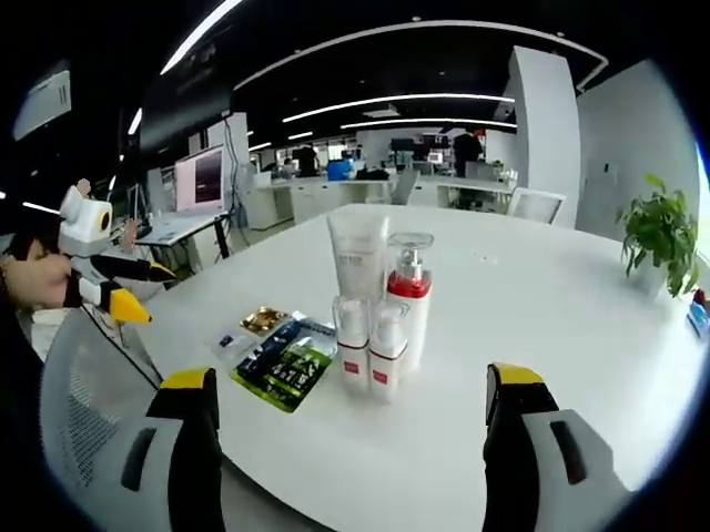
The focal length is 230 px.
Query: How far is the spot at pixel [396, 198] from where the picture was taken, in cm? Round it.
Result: roughly 222 cm
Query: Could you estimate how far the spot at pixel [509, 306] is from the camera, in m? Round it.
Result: roughly 0.35 m
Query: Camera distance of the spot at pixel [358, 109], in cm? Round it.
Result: roughly 469 cm
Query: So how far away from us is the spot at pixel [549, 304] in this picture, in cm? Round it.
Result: roughly 33 cm
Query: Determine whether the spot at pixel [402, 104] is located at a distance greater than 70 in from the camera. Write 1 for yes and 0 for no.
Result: 1
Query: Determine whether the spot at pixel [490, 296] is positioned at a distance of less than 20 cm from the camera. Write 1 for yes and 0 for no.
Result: 0
